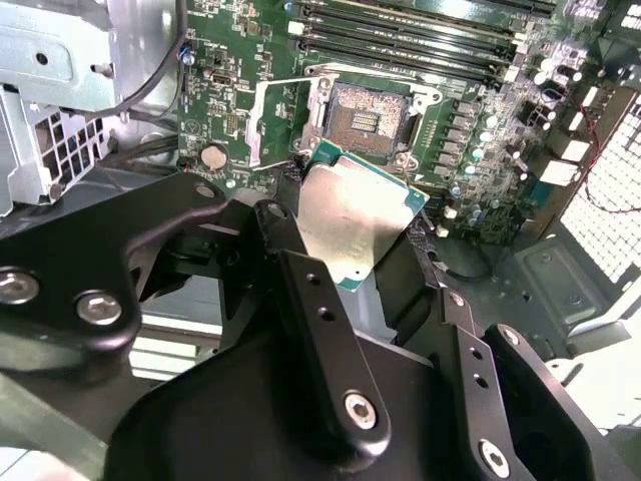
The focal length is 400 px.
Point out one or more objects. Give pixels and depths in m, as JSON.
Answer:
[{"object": "chip", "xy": [356, 226], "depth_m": 0.147}, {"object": "cover", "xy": [272, 122], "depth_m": 0.309}, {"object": "socket", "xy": [366, 114], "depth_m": 0.299}]

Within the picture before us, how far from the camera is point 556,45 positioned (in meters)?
0.270

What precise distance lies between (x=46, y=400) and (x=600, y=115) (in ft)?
1.141

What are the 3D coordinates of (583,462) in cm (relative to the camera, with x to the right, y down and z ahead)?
(5.4, 4.6, 8.1)

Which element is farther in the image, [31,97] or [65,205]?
[65,205]

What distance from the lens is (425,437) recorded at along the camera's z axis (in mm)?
74

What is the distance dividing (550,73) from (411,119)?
10.1 cm

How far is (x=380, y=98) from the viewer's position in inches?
11.49

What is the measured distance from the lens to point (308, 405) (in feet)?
0.210

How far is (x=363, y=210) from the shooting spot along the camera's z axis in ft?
0.471

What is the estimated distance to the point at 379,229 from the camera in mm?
148

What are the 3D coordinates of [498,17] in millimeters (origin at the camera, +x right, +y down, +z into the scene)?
(119, -147, 261)

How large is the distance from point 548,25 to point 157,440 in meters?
0.323

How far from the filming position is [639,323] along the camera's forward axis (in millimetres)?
228

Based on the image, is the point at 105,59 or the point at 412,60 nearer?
the point at 105,59

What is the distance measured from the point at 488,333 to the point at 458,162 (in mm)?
236

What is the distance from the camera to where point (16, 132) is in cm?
23.4

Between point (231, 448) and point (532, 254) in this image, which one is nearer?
point (231, 448)
